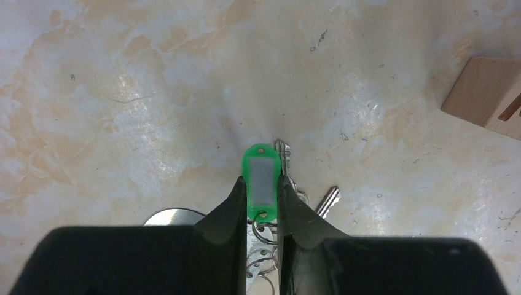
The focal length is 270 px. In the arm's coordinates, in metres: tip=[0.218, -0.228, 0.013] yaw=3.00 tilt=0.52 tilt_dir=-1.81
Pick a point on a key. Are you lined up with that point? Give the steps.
Key: at (333, 196)
Spot straight below the gripper: (264, 182)
Offset right in the picture ≈ 0.042 m
Offset up in the picture ≈ -0.012 m
Picture right, in the arm's axes = (cos(yaw), sin(yaw)) = (cos(3.00), sin(3.00)) = (-0.990, 0.141)
Picture up, in the arm's axes = (-sin(yaw), cos(yaw)) = (-0.141, -0.990)
Move = offset right · picture right + offset up · picture up = 0.042 · (-0.990, 0.141) + (-0.012) · (-0.141, -0.990) = (-0.040, 0.018) m
Goal = tip + move = (0.218, -0.228) + (-0.040, 0.018) = (0.178, -0.210) m
Distance to move = √((-0.040)² + 0.018²) = 0.044 m
Lined up (within 0.02 m)? 0.044 ≥ 0.02, so no
